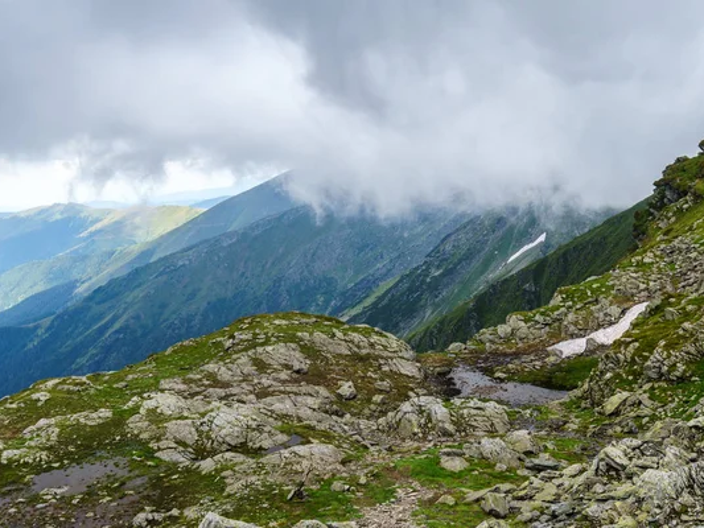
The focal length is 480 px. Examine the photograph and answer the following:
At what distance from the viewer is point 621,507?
846 inches

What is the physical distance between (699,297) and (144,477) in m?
73.5

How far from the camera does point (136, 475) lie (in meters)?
44.1

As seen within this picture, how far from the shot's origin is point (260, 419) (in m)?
57.3

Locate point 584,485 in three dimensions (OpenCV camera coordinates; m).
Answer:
(13.17, 12.55, 26.67)

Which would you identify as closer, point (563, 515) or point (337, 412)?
point (563, 515)

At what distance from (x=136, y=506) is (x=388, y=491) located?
1994 cm

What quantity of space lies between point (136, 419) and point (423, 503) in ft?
128

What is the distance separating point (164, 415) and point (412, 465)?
109 feet

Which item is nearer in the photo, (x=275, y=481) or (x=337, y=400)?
(x=275, y=481)

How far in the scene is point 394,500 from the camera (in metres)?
33.7

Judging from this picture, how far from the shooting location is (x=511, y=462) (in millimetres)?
40823

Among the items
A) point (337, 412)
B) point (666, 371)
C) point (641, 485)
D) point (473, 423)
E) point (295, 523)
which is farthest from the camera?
point (337, 412)

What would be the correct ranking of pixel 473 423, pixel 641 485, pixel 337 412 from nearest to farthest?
pixel 641 485 < pixel 473 423 < pixel 337 412

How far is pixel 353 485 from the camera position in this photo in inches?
1480

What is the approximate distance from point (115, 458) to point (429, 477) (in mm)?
31496

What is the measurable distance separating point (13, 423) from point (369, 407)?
156 ft

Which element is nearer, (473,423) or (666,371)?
(666,371)

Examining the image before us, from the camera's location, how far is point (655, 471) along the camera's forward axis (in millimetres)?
22616

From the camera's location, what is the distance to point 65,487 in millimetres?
42381

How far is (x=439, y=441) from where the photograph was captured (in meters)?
54.2

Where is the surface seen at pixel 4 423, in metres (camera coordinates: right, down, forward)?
(-42.49, 19.53, 59.37)

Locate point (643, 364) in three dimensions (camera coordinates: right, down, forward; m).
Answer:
(34.62, 12.02, 55.68)
